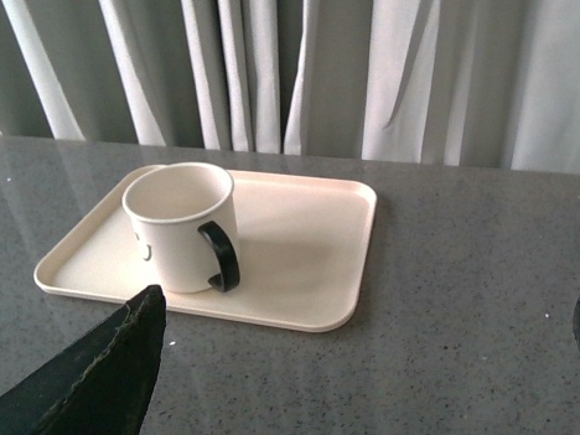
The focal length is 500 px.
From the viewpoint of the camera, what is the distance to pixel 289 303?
0.439 metres

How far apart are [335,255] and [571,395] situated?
0.232 m

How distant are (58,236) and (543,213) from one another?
527 mm

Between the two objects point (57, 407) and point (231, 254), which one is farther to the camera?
point (231, 254)

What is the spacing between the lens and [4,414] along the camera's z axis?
6.9 centimetres

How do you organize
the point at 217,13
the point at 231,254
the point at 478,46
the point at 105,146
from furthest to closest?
the point at 105,146 → the point at 217,13 → the point at 478,46 → the point at 231,254

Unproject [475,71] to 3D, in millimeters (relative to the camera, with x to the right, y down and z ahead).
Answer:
(210, -166, 537)

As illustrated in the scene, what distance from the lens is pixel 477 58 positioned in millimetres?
528

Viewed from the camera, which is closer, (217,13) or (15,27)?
(217,13)

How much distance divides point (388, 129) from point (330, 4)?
0.163 m

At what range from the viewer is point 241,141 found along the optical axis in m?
0.682

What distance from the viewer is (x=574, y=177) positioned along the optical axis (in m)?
0.580

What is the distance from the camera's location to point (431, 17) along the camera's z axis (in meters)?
0.491

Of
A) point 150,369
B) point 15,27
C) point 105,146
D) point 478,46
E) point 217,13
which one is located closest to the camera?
point 150,369

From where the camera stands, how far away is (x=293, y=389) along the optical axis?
36.6 centimetres

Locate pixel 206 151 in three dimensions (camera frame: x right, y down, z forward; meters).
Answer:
(-0.115, -0.092, 0.694)

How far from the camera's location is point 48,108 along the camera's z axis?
723mm

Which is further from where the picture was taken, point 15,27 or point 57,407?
point 15,27

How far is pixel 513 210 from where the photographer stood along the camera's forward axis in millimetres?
533

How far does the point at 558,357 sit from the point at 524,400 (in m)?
0.053

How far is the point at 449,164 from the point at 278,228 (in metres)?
0.249

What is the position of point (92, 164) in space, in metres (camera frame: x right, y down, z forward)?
(-0.266, -0.073, 0.685)

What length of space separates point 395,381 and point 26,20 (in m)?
0.609
